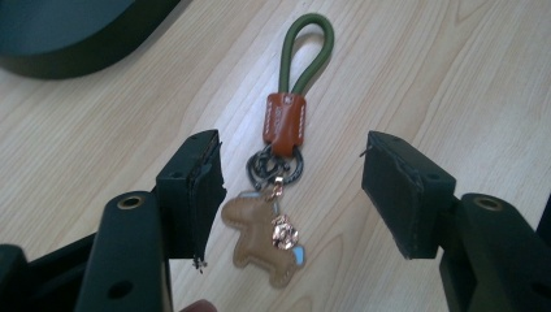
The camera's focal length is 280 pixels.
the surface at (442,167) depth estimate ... 7.1 in.
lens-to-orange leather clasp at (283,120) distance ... 6.9 in.
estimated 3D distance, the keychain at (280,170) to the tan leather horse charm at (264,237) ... 1.6 in.
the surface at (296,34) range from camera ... 7.6 in.
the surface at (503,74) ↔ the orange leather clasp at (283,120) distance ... 6.3 in.
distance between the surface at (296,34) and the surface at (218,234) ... 5.6 in.
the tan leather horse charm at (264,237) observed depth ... 6.5 in.
